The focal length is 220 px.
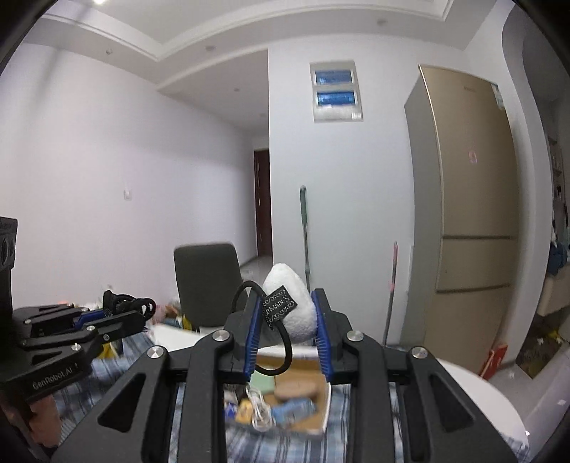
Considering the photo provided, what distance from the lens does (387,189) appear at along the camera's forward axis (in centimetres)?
124.7

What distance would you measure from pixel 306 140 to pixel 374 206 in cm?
61.4

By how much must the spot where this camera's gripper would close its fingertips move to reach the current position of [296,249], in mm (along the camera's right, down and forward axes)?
(83, 44, 1345)

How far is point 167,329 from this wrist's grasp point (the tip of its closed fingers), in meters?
0.632

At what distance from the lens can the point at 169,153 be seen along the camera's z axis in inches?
80.25

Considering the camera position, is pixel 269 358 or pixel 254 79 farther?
pixel 254 79

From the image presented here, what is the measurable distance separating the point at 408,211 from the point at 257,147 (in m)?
3.613

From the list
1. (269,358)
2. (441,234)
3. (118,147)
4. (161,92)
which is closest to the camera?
(269,358)

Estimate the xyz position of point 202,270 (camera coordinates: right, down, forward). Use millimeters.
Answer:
(-432, 173, 1101)

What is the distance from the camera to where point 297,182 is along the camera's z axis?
4.617 feet

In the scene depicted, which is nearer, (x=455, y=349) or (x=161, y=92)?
(x=455, y=349)

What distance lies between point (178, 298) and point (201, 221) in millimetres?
1042

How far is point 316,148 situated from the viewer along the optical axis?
1.335 metres

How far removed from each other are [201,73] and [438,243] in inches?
91.48

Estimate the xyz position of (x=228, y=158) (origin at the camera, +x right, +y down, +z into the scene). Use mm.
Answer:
(-881, -1273, 3284)

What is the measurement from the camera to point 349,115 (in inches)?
48.49

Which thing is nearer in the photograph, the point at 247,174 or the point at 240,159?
the point at 240,159

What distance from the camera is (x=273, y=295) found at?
0.360 feet

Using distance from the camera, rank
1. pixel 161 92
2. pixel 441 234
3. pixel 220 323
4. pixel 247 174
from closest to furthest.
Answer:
pixel 441 234, pixel 220 323, pixel 161 92, pixel 247 174

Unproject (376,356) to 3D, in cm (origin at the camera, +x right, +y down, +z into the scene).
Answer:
(3.4, 4.3, 6.5)

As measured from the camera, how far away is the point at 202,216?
272.3 centimetres

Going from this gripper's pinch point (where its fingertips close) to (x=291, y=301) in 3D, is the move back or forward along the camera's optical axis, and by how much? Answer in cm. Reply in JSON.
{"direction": "back", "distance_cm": 2.4}

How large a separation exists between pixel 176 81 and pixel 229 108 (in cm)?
109.6

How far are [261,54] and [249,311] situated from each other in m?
2.052

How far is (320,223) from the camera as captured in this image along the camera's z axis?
4.605 feet

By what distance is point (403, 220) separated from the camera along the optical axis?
124.6 centimetres

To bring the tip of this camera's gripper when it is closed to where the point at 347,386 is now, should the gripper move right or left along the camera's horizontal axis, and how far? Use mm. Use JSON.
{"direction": "right", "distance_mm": 125}
